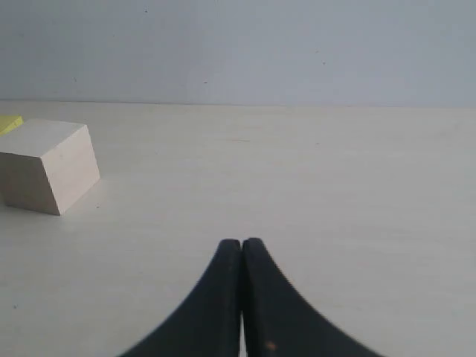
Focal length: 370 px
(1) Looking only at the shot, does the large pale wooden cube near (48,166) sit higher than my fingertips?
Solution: Yes.
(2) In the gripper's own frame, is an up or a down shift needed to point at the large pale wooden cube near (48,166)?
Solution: Move the gripper down.
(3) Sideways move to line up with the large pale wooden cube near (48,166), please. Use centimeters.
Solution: Something like 19.8 centimeters left.
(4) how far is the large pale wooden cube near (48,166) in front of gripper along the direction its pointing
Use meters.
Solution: Around 0.268 meters to go.
